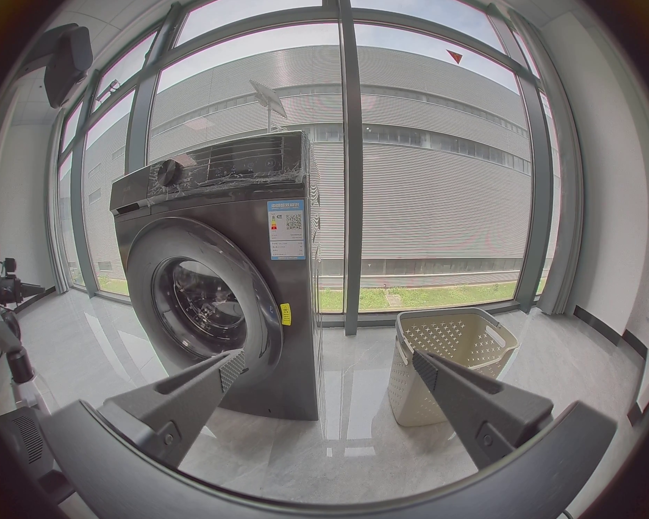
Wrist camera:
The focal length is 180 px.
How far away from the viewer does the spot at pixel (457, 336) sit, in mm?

583 mm.

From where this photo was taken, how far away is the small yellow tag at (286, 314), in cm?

37 cm.

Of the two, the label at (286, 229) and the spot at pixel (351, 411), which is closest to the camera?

The label at (286, 229).

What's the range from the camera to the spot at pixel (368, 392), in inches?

24 in.

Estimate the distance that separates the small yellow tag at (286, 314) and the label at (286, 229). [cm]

18 cm.

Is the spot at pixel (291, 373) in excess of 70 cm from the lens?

No.

